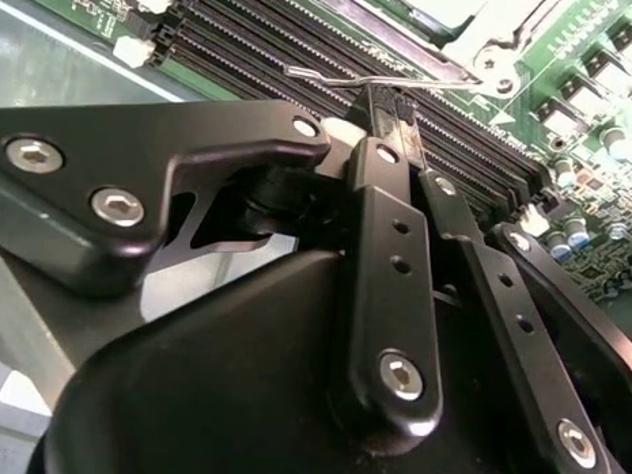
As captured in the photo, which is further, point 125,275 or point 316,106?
point 316,106

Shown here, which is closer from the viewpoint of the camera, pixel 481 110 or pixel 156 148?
pixel 156 148

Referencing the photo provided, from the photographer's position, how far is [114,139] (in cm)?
8.6

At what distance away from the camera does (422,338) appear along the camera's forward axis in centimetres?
7.7

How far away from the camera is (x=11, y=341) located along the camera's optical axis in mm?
76

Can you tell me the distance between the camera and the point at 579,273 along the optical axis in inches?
9.26

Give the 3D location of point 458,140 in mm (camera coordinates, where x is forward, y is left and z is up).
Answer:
(190, -51, 35)

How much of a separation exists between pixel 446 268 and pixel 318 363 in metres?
0.046

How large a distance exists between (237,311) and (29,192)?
0.101 ft

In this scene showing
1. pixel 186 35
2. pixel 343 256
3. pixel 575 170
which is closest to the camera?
pixel 343 256

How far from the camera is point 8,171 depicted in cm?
7.0

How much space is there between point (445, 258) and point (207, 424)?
0.065 meters

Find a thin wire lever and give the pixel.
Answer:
(382, 80)

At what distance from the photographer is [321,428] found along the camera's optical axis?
66 mm

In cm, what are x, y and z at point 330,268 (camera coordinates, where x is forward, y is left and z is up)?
(9.2, -0.3, -0.5)

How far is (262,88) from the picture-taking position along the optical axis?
18.5 centimetres

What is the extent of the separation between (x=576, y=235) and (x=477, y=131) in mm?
63

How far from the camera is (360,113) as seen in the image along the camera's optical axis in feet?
0.505
